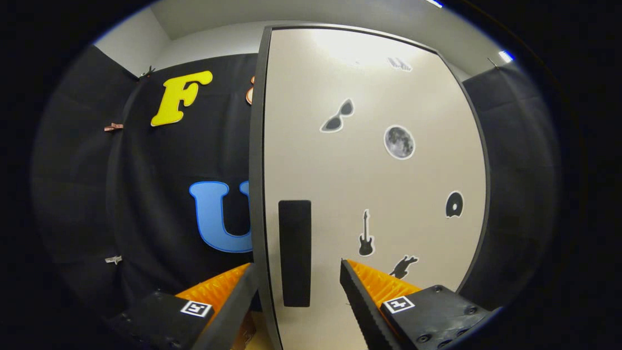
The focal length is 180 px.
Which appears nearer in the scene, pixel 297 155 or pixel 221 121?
pixel 297 155

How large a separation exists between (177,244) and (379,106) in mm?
785

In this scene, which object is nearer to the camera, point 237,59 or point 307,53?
point 307,53

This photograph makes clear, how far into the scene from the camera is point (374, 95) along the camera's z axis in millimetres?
212

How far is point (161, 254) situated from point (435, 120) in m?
0.954

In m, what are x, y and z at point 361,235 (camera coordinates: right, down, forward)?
(0.058, 0.077, 0.192)

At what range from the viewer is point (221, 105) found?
0.655 m

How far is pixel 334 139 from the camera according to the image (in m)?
0.201

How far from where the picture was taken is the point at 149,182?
1.726 feet

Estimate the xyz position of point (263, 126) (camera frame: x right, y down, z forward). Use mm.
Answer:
(-54, -65, 201)

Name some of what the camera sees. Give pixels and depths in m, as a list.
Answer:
- moon (399, 142): 0.207 m
- guitar (365, 235): 0.192 m
- disc (453, 205): 0.204 m
- cabinet door (371, 200): 0.197 m

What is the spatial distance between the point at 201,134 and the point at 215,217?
1.240 feet

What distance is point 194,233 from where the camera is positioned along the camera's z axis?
0.548 m

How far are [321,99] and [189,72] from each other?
0.931 m

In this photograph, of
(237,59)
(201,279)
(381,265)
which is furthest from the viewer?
(237,59)

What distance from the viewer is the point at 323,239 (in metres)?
0.189

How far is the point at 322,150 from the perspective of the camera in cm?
19.9

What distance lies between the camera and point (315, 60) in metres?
0.213
